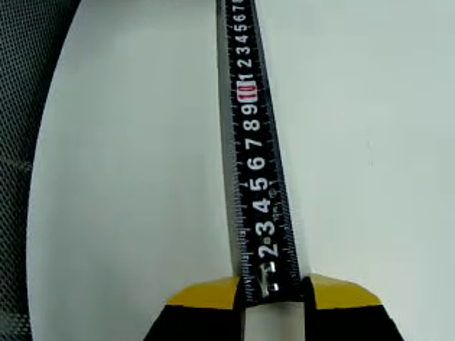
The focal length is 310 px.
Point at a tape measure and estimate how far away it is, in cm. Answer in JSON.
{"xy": [260, 213], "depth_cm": 12.8}
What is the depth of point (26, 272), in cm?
12.3
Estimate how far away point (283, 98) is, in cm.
17.0
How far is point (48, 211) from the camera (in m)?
0.140
